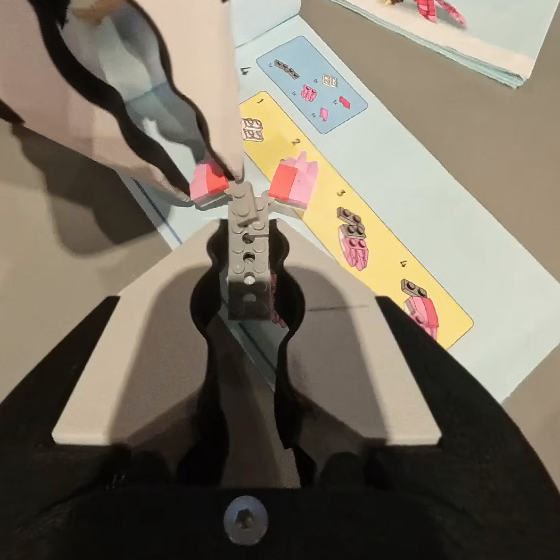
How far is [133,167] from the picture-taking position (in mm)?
123

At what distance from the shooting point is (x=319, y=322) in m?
0.089

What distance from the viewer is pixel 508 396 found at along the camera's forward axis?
0.517 ft

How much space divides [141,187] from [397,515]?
5.82 inches

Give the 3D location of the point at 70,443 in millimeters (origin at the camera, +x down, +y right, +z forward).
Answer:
(27, -36, 63)

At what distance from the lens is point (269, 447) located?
0.456 feet

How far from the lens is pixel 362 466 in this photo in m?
0.063

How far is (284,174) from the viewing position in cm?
14.8

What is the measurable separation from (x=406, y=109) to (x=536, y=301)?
4.19 inches

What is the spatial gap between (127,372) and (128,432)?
0.013m

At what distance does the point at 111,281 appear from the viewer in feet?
0.480

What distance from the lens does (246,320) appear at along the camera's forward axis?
0.451ft

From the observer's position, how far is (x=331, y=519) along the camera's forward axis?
53 millimetres

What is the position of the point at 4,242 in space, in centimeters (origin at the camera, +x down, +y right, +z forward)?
(-1.6, -11.2, 14.4)

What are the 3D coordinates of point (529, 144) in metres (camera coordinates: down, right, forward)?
(-0.068, 0.122, 0.195)
